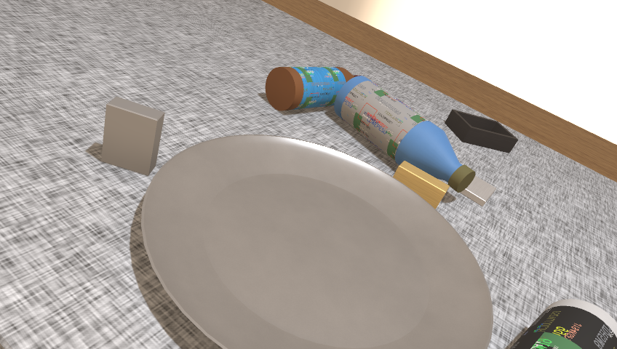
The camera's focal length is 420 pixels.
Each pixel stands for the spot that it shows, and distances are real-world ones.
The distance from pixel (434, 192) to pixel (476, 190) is 108 millimetres.
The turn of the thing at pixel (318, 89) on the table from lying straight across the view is 45 deg.
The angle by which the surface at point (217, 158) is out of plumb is 69 deg.
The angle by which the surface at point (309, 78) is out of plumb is 53 deg.
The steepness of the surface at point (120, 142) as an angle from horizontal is 90 deg.
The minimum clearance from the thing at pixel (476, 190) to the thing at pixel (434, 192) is 68 millimetres.
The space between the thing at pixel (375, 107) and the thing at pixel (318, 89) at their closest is 10 millimetres.
